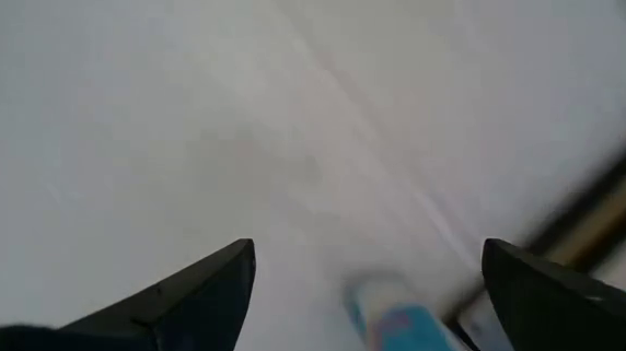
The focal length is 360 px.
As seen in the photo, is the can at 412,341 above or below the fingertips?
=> Below
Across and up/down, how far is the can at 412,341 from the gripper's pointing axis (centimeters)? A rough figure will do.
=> 3 to the right; 10 down
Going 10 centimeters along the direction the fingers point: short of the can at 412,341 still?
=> No
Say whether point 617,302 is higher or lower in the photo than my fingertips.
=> Lower
